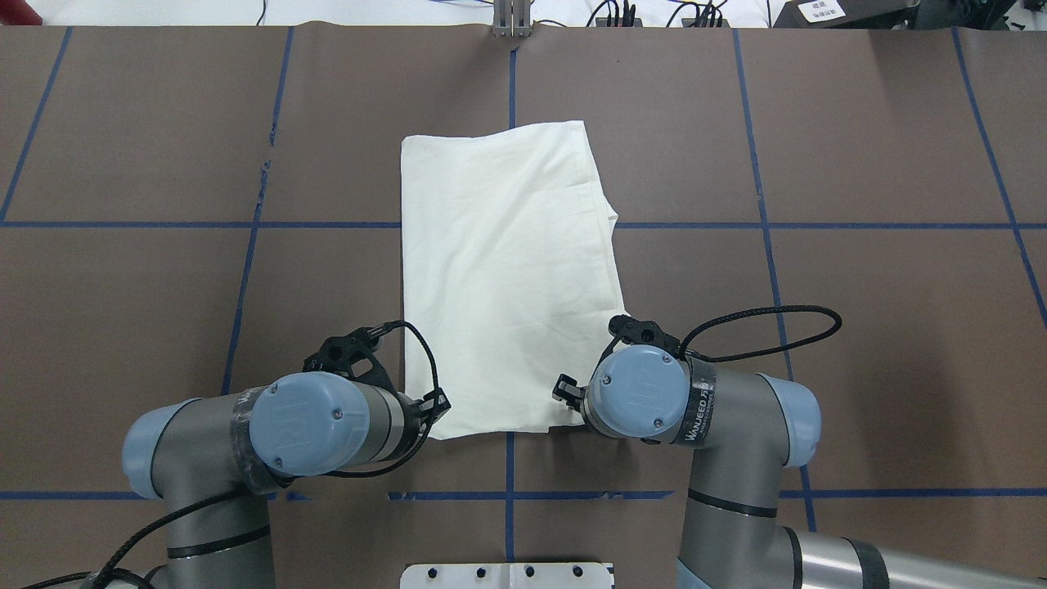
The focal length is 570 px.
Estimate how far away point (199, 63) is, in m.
1.01
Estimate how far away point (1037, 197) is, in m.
0.93
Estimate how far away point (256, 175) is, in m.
0.93
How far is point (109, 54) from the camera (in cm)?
101.9
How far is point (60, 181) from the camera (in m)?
0.92
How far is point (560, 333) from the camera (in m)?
0.83
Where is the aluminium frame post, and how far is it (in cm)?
(511, 19), 99.3 cm
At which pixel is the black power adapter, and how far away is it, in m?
(790, 14), 1.128 m
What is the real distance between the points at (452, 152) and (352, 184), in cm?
17.1
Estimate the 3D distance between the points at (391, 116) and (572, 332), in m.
0.49
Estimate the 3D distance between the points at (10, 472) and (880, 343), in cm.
121.9
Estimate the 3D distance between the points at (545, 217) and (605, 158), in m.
0.15
